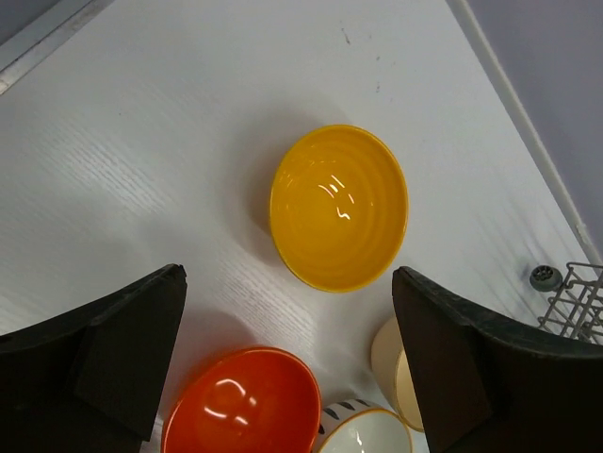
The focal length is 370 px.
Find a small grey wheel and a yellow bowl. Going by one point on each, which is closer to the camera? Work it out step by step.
Small grey wheel: pixel (545, 277), depth: about 45.2 cm
Yellow bowl: pixel (337, 195), depth: about 31.2 cm
Compare the depths: 31.2 < 45.2
Closer: yellow bowl
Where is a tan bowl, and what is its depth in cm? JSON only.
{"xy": [388, 354], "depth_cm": 31.4}
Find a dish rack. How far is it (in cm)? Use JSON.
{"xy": [572, 316], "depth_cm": 50.3}
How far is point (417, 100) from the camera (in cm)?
36.8
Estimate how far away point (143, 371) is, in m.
0.111
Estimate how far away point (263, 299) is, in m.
0.301
